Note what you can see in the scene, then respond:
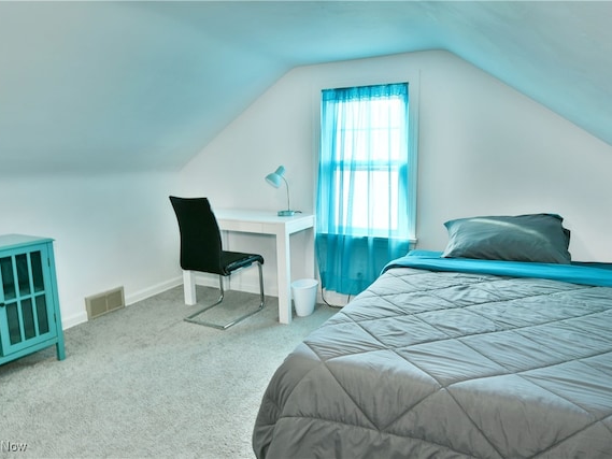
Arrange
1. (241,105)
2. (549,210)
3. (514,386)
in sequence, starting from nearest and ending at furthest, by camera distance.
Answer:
(514,386), (549,210), (241,105)

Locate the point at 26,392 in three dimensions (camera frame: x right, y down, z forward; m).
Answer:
(-1.53, 0.89, 2.31)

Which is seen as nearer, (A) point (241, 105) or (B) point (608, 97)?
(B) point (608, 97)

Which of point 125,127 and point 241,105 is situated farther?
point 241,105

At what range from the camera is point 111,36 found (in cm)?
213

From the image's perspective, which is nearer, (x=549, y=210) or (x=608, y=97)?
(x=608, y=97)

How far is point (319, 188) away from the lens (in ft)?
11.3

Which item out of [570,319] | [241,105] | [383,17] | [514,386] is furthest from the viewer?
[241,105]

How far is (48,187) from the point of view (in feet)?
10.1

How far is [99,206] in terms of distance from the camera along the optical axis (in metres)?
3.43

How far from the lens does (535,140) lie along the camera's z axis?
2.79 meters

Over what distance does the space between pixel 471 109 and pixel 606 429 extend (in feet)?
7.86

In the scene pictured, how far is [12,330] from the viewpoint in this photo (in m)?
2.47

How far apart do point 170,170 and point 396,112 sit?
2.20m

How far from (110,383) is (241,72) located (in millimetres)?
2242

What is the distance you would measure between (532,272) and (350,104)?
5.93 ft

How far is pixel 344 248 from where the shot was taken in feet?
11.2

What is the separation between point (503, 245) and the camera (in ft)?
8.19

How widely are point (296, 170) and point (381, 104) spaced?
90cm

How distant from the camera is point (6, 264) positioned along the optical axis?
7.99 feet

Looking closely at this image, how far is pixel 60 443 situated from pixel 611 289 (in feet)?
8.67

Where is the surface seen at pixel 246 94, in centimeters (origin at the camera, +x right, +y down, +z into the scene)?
(-49, -112, 347)

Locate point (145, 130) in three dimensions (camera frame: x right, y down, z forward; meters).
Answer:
(-1.20, -0.74, 3.15)
